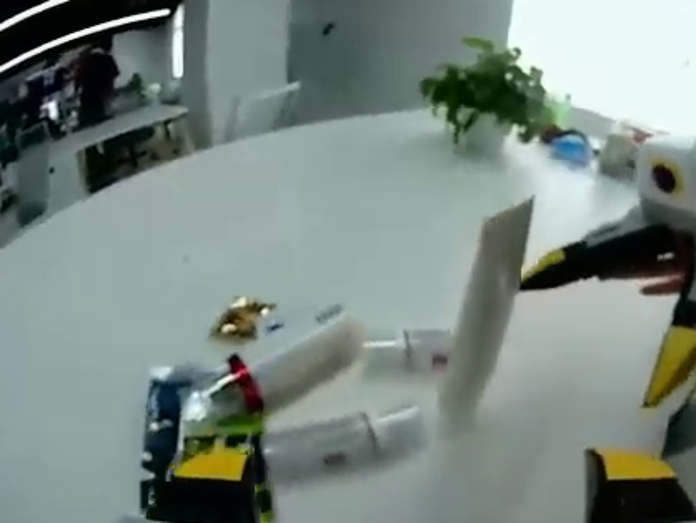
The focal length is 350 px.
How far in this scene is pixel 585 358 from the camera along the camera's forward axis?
30.3 cm

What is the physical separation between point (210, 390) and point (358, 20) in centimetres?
325.8

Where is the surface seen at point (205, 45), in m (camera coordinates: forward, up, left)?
(2.135, 1.588, 1.140)

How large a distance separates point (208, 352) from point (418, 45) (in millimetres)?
2808

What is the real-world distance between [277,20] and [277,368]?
118.65 inches

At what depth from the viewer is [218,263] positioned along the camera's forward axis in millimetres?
472

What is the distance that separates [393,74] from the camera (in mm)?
2667

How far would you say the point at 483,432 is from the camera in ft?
0.821

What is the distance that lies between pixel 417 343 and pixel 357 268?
170 mm

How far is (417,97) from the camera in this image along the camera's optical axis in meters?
2.629

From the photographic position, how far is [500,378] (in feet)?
0.967

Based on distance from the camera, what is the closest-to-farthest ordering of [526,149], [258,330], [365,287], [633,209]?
[633,209] → [258,330] → [365,287] → [526,149]

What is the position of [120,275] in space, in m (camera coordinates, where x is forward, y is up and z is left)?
(0.462, -0.012, 0.352)

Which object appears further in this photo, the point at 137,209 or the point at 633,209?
the point at 137,209

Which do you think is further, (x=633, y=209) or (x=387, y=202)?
(x=387, y=202)

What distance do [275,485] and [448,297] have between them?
27.8 centimetres

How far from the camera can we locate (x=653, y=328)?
0.326 metres

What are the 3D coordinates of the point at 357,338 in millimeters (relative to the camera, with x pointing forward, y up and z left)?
(327, -72, -8)

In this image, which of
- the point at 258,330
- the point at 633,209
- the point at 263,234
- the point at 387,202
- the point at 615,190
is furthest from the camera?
the point at 615,190

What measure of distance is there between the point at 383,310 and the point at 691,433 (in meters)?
0.360

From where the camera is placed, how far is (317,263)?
46.3 cm

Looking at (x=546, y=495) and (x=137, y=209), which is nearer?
(x=546, y=495)

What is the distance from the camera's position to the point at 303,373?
300 mm
